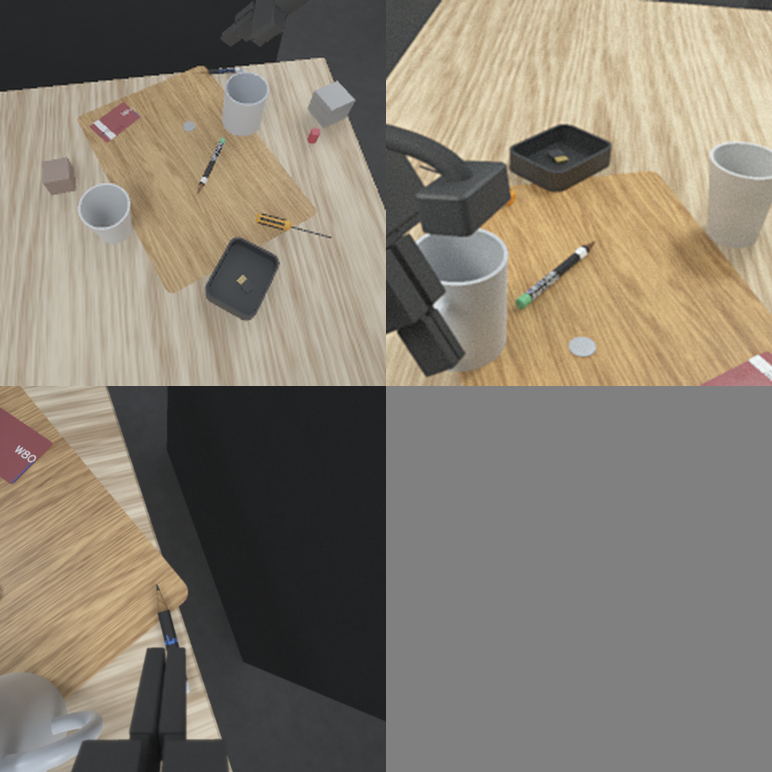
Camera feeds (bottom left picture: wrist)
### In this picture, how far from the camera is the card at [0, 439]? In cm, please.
The card at [0, 439] sits about 21.6cm away.

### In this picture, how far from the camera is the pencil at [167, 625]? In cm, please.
The pencil at [167, 625] sits about 19.1cm away.

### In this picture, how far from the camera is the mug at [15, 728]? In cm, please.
The mug at [15, 728] sits about 12.4cm away.

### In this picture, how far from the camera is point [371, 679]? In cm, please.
Point [371, 679] sits about 40.1cm away.

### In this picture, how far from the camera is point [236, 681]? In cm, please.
Point [236, 681] sits about 108.6cm away.

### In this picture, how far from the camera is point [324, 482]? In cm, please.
Point [324, 482] sits about 36.8cm away.

